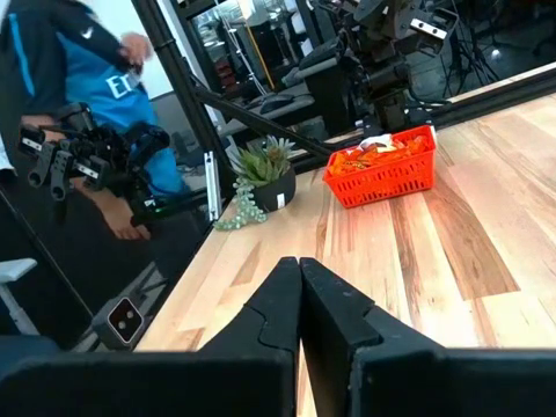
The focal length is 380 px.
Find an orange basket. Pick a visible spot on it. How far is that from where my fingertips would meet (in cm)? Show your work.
Where the fingertips would meet: pixel (303, 272), depth ≈ 10.9 cm
Orange basket: pixel (402, 177), depth ≈ 50.4 cm
Ahead = object depth − fingertip depth = 50.4 − 10.9 = 39.5 cm
Right of the fingertips ≈ 17.1 cm
Down from the fingertips ≈ -6.0 cm
Total distance = √(ahead² + right² + down²) = √(39.5² + 17.1² + (-6.0)²) = 43.5 cm
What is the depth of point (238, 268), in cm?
52.3
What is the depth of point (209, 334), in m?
0.416
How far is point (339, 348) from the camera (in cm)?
6.6
